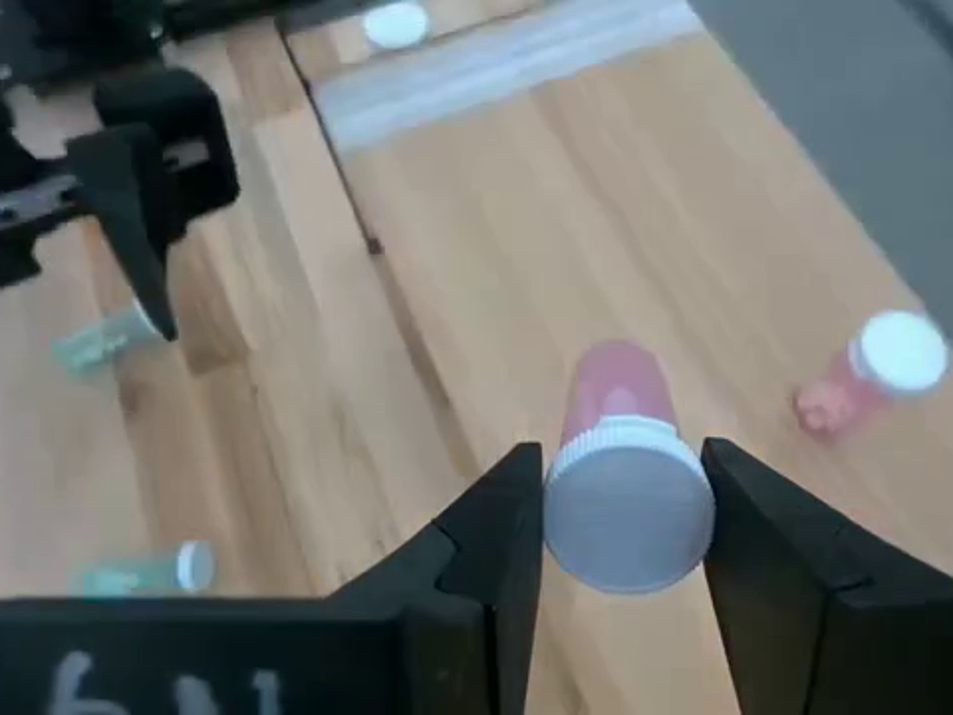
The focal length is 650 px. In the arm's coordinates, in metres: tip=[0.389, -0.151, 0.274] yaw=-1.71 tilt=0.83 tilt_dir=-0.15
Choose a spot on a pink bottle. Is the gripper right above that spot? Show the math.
Pink bottle: pixel (618, 467)
Where the gripper would land: (614, 471)
Error right in the picture ≈ -0.001 m
Error up in the picture ≈ -0.004 m
Picture right, in the arm's axes = (cos(yaw), sin(yaw)) = (cos(-1.71), sin(-1.71)) = (-0.139, -0.990)
Picture up, in the arm's axes = (-sin(yaw), cos(yaw)) = (0.990, -0.139)
Move = error right × picture right + error up × picture up = -0.001 × (-0.139, -0.990) + (-0.004) × (0.990, -0.139) = (-0.004, 0.002) m
Goal = tip + move = (0.389, -0.151) + (-0.004, 0.002) = (0.385, -0.149) m
Distance to move = √((-0.004)² + 0.002²) = 0.004 m
Lined up (within 0.02 m)? 0.004 < 0.02, so yes
